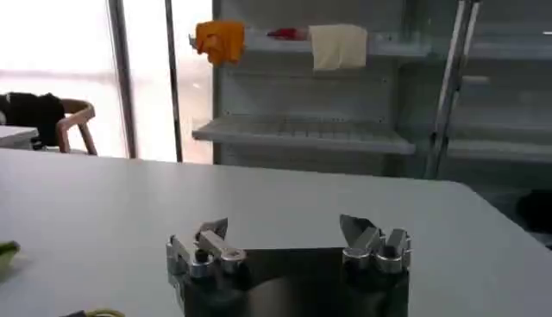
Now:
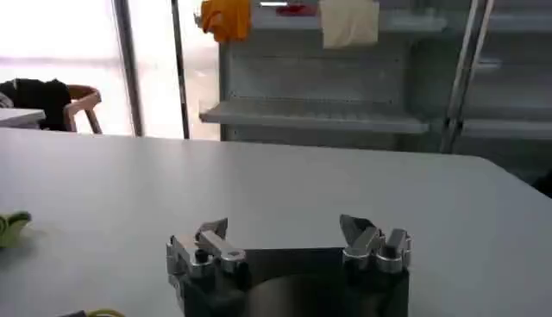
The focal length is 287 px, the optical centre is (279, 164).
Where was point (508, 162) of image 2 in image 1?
[493, 180]
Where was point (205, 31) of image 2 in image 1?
[200, 52]
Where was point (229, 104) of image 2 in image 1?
[222, 122]
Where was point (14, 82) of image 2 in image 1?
[7, 96]
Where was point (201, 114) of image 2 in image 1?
[194, 133]
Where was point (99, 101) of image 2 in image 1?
[93, 115]
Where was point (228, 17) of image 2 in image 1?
[222, 40]
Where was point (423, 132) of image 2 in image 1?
[410, 152]
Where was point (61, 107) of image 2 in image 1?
[55, 122]
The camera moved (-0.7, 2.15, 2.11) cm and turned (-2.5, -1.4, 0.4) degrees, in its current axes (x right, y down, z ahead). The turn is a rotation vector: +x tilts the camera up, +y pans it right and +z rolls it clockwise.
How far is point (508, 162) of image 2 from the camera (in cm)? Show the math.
In image 1: (493, 180)
Lens distortion: small
Corrected for the turn = (493, 180) rotated by (2.5, 1.4, -0.4) degrees = (504, 166)
Disparity in x = 504 - 508 = -4 px, too small to triangulate
Depth by eye ~ 138.7 cm
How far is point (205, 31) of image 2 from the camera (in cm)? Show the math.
In image 1: (200, 52)
Lens distortion: small
Corrected for the turn = (200, 52) rotated by (2.5, 1.4, -0.4) degrees = (205, 39)
Disparity in y = 39 - 31 = 8 px, too small to triangulate
Depth by eye ~ 106.8 cm
